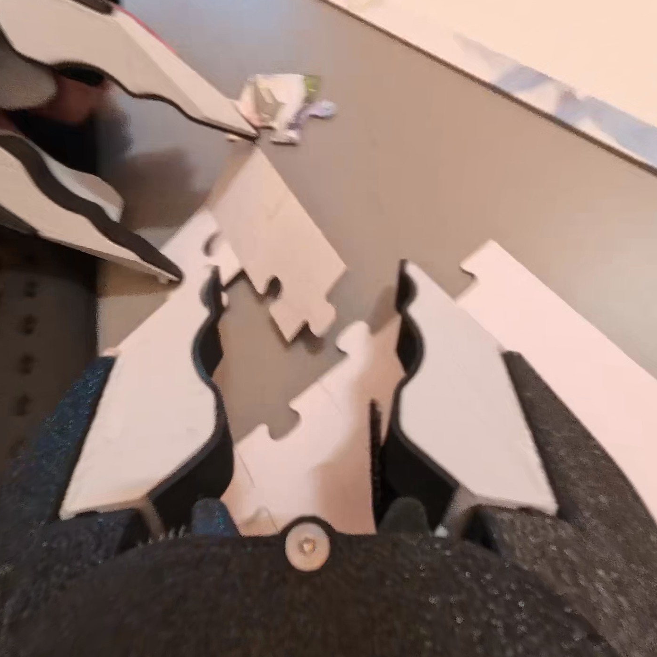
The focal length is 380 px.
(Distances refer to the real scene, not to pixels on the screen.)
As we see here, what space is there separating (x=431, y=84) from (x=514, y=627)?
209 millimetres

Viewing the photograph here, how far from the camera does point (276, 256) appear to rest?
177 mm

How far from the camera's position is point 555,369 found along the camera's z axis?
14.2 centimetres

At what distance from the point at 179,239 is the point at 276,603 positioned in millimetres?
195

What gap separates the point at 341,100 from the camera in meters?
0.197

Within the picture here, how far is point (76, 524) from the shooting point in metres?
0.058

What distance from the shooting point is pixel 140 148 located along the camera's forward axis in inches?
9.19

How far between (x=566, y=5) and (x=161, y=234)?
231mm

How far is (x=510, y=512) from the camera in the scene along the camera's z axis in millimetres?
63

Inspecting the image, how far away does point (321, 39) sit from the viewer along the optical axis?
0.210m

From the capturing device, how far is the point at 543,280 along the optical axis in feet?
0.491

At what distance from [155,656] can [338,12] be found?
0.279 metres

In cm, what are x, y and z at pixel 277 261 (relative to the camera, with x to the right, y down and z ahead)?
(-2.5, -3.3, 17.7)

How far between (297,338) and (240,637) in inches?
5.19

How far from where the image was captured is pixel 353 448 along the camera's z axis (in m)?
0.156

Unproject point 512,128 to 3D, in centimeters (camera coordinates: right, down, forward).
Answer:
(8.1, -9.0, 16.7)

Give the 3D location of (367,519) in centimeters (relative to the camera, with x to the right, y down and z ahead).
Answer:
(1.4, 7.0, 14.9)

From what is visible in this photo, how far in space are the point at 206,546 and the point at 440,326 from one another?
0.073 meters
